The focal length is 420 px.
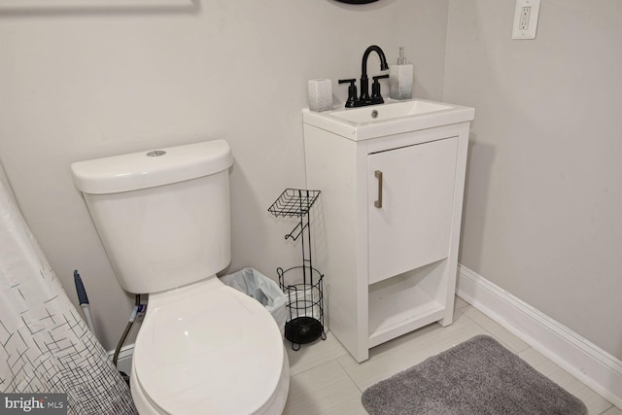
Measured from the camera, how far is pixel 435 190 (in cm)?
145

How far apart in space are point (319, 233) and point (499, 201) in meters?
0.70

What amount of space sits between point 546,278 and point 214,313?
1154 mm

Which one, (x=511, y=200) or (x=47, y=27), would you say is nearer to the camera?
(x=47, y=27)

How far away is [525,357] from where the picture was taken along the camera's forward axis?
1533 mm

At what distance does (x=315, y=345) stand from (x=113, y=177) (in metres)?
0.98

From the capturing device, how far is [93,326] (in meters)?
1.43

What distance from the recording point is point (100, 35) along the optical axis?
1.20 meters

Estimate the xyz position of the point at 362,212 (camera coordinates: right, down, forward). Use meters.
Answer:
(0.16, 0.02, 1.33)

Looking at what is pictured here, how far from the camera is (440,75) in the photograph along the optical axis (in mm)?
1761

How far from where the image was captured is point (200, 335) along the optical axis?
3.59 feet

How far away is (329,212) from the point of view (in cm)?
148

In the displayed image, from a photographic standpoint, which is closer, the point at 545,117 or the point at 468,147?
the point at 545,117

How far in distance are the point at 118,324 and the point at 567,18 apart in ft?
5.81

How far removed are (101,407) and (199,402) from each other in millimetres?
576

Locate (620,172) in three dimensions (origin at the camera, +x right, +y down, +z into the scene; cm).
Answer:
(89, -10, 121)

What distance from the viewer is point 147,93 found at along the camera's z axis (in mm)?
1296

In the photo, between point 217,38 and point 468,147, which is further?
point 468,147

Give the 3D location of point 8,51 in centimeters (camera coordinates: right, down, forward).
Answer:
(-80, -41, 112)

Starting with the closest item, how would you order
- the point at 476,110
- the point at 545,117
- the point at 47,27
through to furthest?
the point at 47,27, the point at 545,117, the point at 476,110

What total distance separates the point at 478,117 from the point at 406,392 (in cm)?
105

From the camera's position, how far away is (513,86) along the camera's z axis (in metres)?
1.47

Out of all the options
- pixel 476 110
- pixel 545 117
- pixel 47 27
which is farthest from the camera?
pixel 476 110
